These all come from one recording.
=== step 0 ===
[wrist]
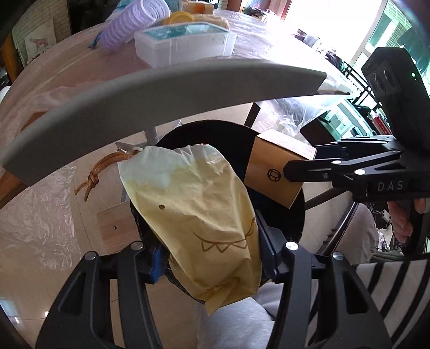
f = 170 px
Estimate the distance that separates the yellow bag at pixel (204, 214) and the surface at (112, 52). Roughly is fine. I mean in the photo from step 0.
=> Around 17cm
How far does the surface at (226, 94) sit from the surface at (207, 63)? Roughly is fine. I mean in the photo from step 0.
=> Around 3cm
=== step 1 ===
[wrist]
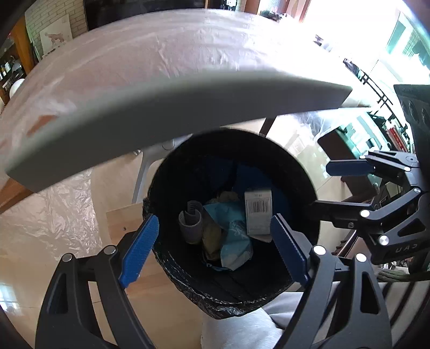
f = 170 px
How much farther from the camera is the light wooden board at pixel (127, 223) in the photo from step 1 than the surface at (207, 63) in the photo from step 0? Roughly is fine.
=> 29cm
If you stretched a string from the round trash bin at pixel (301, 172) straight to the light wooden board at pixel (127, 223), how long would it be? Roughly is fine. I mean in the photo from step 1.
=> Around 40cm
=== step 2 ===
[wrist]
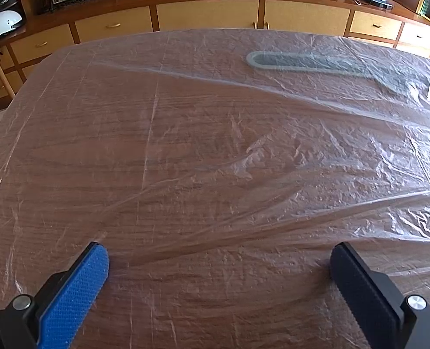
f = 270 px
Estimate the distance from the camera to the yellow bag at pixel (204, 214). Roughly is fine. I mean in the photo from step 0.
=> Around 8cm
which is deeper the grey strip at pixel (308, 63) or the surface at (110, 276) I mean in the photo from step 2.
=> The grey strip at pixel (308, 63)
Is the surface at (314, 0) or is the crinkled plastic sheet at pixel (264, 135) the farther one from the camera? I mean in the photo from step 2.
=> The surface at (314, 0)
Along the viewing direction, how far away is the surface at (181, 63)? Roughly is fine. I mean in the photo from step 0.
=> Around 7cm
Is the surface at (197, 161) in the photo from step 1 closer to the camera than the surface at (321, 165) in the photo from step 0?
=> No
